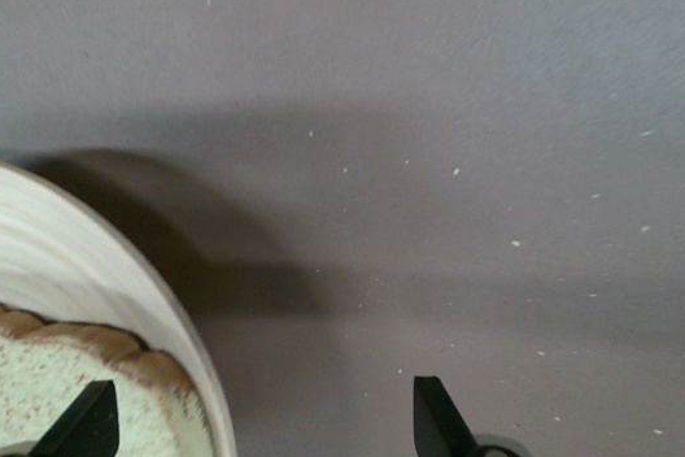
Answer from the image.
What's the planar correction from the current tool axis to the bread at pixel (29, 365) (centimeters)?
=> left: 11.3 cm / down: 2.2 cm
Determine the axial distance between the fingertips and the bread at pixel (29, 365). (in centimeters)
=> approx. 6.4 cm
